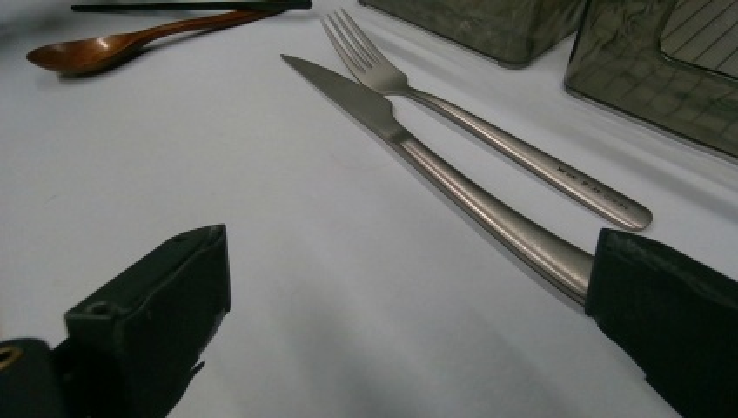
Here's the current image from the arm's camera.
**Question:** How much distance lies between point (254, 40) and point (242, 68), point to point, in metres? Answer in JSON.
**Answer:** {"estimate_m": 0.034}

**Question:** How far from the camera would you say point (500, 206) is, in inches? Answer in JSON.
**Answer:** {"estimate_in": 5.9}

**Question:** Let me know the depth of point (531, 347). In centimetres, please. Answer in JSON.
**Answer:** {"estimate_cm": 11.8}

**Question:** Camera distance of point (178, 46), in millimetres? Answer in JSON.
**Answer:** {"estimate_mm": 277}

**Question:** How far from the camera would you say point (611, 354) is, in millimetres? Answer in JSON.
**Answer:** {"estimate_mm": 114}

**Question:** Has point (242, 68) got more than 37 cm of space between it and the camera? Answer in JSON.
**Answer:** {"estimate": false}

